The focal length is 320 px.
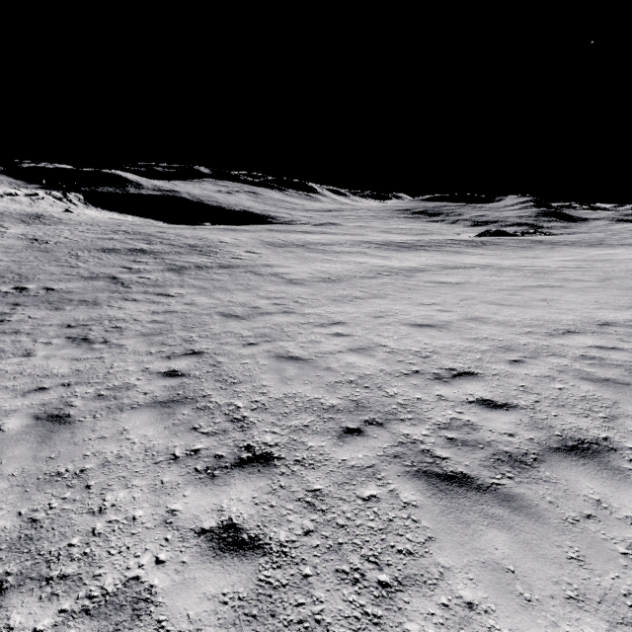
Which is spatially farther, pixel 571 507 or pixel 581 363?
pixel 581 363

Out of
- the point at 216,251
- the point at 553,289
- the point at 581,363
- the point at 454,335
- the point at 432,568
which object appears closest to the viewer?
the point at 432,568

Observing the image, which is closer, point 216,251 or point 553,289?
point 553,289

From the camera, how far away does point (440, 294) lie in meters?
12.9

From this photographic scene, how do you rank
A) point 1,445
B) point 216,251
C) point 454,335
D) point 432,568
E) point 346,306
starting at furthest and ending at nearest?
point 216,251 > point 346,306 > point 454,335 > point 1,445 > point 432,568

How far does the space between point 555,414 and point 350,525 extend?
11.8 feet

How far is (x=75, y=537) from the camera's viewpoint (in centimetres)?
307

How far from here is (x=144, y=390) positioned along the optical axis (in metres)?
5.82

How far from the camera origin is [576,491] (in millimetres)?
3312

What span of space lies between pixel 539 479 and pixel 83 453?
5.61 metres

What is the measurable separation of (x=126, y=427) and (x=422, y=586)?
171 inches

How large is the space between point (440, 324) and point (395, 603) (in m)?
7.42

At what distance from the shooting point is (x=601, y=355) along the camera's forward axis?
21.3ft

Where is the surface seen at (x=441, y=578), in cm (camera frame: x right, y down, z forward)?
(102, 213, 257)

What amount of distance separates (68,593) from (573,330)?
409 inches

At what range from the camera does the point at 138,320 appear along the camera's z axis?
9.97 m

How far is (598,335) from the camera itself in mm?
7664

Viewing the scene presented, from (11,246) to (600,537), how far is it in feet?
96.1

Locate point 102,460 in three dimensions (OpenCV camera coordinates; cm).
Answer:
(-276, 187, 408)

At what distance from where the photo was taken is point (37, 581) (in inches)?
106

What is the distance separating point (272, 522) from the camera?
3125mm

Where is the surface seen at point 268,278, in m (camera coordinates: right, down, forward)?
(-2.50, -1.93, 16.48)

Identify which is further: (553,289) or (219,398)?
(553,289)
